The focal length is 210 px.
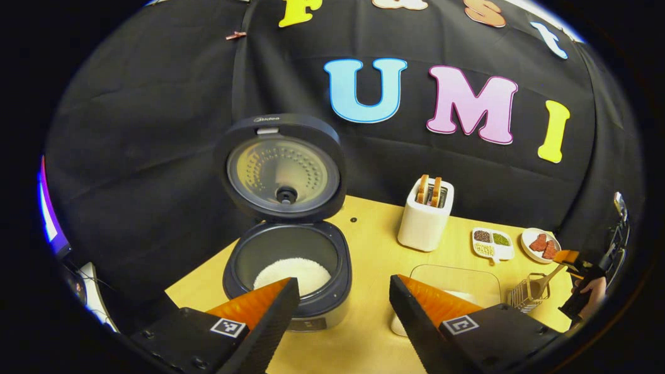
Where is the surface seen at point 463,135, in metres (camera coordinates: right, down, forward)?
(0.490, -0.222, 0.620)

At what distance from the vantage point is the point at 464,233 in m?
0.580

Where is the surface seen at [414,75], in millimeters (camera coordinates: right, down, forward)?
(300, -479, 601)

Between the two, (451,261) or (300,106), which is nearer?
(451,261)

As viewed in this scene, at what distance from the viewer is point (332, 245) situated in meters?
0.371

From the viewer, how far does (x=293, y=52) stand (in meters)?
0.731

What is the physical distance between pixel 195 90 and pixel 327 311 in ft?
3.380

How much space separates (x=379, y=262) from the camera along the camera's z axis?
1.638ft

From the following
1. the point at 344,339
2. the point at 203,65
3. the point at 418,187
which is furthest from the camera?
the point at 203,65

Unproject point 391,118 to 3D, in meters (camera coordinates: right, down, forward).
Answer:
(0.223, -0.298, 0.708)

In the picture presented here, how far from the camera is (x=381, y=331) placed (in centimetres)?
30.0

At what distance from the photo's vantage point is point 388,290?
407mm

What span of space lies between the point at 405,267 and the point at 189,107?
1.081 metres

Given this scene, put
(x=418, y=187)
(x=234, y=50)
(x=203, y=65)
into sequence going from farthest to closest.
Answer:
(x=234, y=50), (x=203, y=65), (x=418, y=187)

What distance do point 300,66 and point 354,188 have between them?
2.248 feet

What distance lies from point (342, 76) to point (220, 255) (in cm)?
85.7

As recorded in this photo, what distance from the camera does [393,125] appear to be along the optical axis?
2.344ft

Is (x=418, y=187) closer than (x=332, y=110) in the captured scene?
Yes

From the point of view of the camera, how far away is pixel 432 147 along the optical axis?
27.05 inches

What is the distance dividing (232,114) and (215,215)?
598mm

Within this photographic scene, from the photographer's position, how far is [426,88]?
60.6cm

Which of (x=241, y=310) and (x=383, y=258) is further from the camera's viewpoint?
(x=383, y=258)

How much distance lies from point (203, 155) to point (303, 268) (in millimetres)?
769
